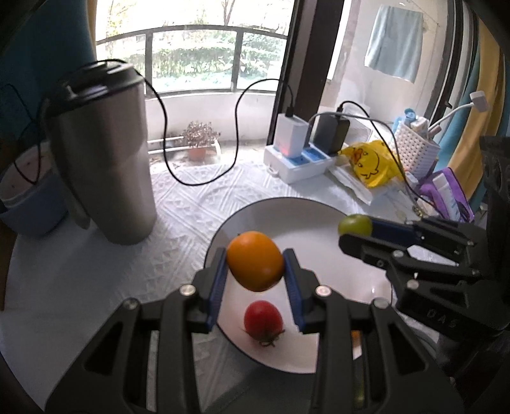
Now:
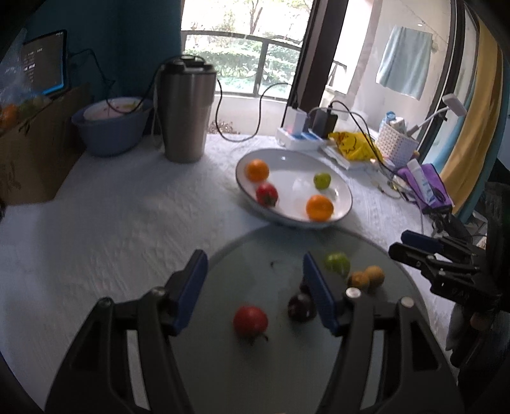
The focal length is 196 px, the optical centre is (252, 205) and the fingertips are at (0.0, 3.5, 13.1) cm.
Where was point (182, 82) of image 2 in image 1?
[80, 122]
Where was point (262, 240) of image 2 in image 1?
[262, 389]
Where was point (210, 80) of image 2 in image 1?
[129, 102]
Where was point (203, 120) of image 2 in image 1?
[133, 177]
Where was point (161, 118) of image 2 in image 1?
[70, 187]
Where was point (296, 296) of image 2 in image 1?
out of view
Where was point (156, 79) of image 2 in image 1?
[44, 127]
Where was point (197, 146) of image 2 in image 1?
[140, 214]
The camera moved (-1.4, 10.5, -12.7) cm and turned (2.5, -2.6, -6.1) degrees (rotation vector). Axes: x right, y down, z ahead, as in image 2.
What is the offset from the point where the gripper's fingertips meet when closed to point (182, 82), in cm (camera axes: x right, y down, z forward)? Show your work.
Match in image 1: (80, 122)
Lens distortion: too large to triangulate
Depth: about 21.1 cm
Right of the camera: about -9.4 cm
Down from the camera: about -16.4 cm
From the fingertips = (right, down, depth) - fingertips = (-9.4, -16.4, 21.1) - (0.0, 3.5, 13.1) = (-9.4, -19.9, 8.0) cm
Would the fingertips close on that exact spot? no
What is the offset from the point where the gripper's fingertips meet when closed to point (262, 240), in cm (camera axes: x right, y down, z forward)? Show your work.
Match in image 1: (262, 389)
Lens distortion: too large to triangulate
Depth: about 22.0 cm
Right of the camera = (x - centre x) * depth / focal length = (262 - 252) * 22.0 / 196 = 1.1 cm
Down from the camera = (y - centre y) * depth / focal length = (240 - 205) * 22.0 / 196 = 3.9 cm
From the fingertips = (right, down, depth) - fingertips = (1.1, 3.9, 22.0) - (0.0, 3.5, 13.1) = (1.1, 0.4, 8.9) cm
Would the fingertips close on that exact spot? no
